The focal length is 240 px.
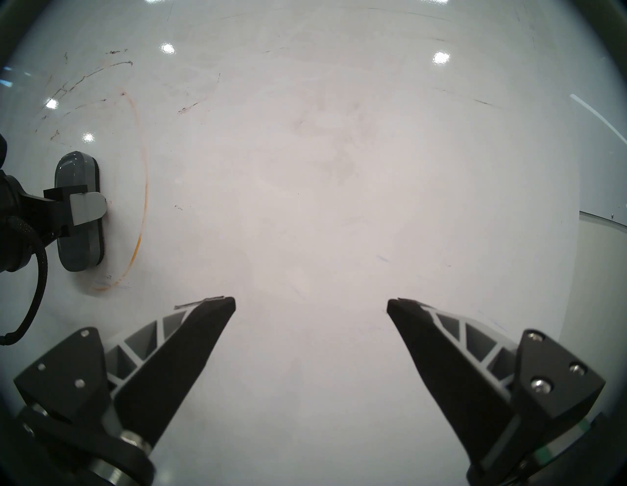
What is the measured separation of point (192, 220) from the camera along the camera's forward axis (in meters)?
0.224

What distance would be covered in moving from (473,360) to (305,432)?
0.245 metres

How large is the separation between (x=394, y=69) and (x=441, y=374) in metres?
0.248

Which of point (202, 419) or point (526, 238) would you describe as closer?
point (526, 238)

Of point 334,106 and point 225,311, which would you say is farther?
point 334,106

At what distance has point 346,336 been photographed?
8.73 inches

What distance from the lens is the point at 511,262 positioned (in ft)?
0.686

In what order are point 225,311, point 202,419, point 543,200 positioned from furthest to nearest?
1. point 202,419
2. point 543,200
3. point 225,311

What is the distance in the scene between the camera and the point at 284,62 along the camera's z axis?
212 millimetres

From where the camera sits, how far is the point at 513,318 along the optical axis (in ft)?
0.693

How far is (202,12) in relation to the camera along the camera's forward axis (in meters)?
0.211

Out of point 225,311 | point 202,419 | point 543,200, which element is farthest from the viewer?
point 202,419

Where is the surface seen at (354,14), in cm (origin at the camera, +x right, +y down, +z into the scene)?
(4.5, -22.6, 20.5)

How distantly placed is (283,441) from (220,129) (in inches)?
13.07

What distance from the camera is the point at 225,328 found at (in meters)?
0.228

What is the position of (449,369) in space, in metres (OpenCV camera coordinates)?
(0.045, 0.042, 0.069)

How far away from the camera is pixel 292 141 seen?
0.707ft

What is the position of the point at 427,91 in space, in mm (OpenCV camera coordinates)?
(111, -139, 206)

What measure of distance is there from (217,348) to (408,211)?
0.750 feet

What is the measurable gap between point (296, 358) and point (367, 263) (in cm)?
11.5

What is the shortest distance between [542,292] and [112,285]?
0.462 m

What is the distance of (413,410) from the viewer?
221 millimetres
